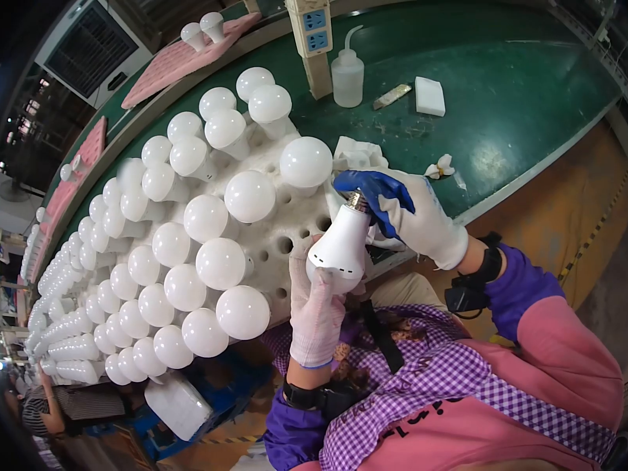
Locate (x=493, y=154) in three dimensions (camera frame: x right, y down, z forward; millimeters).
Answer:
(376, -172, 384)

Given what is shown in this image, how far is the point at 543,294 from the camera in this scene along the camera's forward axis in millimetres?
200

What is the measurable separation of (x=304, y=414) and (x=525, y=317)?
311 millimetres

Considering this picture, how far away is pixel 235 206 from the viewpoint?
0.920 ft

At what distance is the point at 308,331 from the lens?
0.797 feet

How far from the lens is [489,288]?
249 millimetres

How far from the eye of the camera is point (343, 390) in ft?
0.839

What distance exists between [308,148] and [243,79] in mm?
196

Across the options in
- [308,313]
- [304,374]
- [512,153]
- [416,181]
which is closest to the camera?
[416,181]

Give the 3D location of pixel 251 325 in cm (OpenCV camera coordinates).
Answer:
(-7.3, 10.4, 25.9)

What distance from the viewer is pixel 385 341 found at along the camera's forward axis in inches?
13.20

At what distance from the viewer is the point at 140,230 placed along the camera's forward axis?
40.7 centimetres

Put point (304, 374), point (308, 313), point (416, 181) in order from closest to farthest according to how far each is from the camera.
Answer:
1. point (416, 181)
2. point (308, 313)
3. point (304, 374)

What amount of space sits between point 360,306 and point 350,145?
313 millimetres

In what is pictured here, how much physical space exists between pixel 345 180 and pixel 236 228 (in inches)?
7.93

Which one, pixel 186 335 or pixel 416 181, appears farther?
pixel 186 335

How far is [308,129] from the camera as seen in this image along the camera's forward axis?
461 millimetres

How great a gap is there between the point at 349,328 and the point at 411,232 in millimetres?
259

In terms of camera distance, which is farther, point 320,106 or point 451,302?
point 320,106

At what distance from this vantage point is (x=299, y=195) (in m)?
0.360

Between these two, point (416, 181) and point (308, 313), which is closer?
point (416, 181)

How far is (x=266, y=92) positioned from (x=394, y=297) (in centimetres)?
44.6

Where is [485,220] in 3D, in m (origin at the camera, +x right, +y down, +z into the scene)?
(0.988, -0.083, 1.137)
